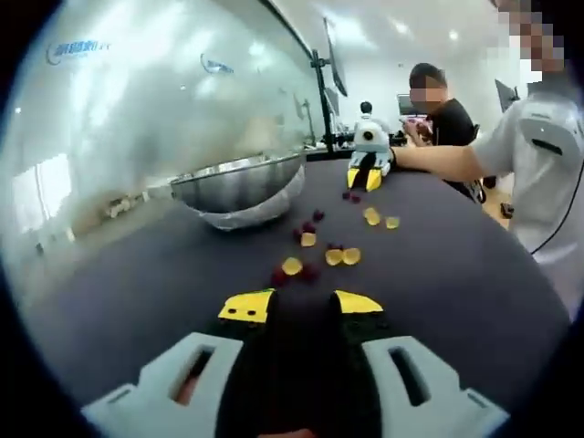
Comparing how far the point at x=402, y=227 and the point at x=164, y=279 are from the camera, the nearer is the point at x=164, y=279.
As the crow flies, the point at x=275, y=213 to the steel bowl at x=239, y=187 is 64 millimetres.
The distance from the camera to the steel bowl at x=239, y=187 is 186 millimetres.
The point at x=275, y=213 sits deeper in the scene than the point at x=432, y=318, by 146 millimetres.
In this image, the depth of the point at x=260, y=305 is roughly 90 millimetres.
Judging by eye, the point at x=272, y=136 is 1291 millimetres from the camera.
